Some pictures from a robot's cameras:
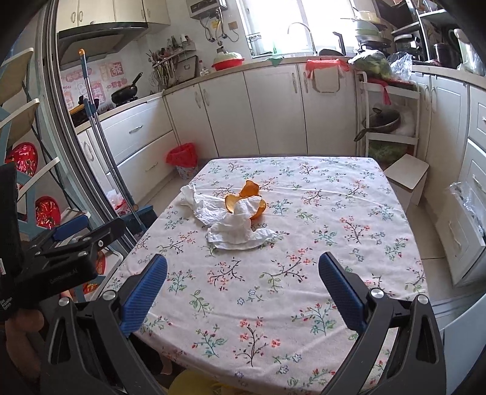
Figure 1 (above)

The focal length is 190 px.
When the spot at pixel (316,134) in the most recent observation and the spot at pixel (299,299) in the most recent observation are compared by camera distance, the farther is the spot at pixel (316,134) in the most recent observation.
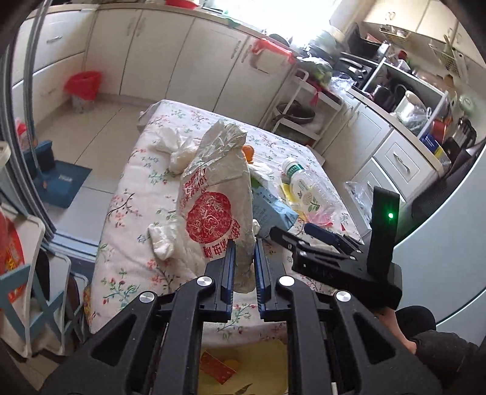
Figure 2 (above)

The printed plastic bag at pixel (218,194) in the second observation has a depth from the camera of 5 inches.
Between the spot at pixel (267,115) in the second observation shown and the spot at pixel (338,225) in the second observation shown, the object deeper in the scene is the spot at pixel (267,115) in the second observation shown.
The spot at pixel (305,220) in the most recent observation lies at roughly 13 inches from the camera.
